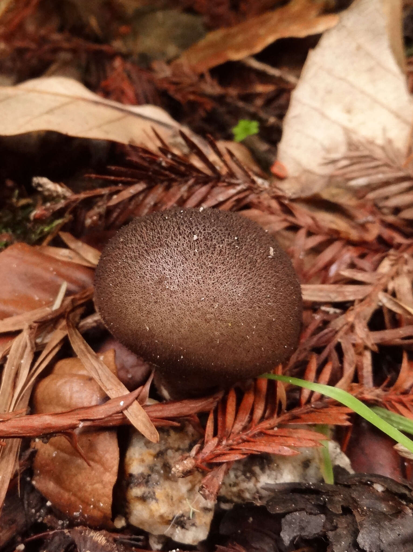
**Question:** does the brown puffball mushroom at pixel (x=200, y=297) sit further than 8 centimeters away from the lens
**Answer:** Yes.

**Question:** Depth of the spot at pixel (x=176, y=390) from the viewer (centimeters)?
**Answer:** The spot at pixel (x=176, y=390) sits about 11.4 centimeters away.

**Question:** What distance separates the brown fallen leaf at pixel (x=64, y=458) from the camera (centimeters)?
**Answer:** About 10.6 centimeters from the camera.

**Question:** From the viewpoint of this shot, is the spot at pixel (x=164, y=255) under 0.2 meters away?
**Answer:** Yes.

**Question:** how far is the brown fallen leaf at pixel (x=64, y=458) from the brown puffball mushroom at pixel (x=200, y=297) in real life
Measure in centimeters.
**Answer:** Best guess: 3.8 centimeters.

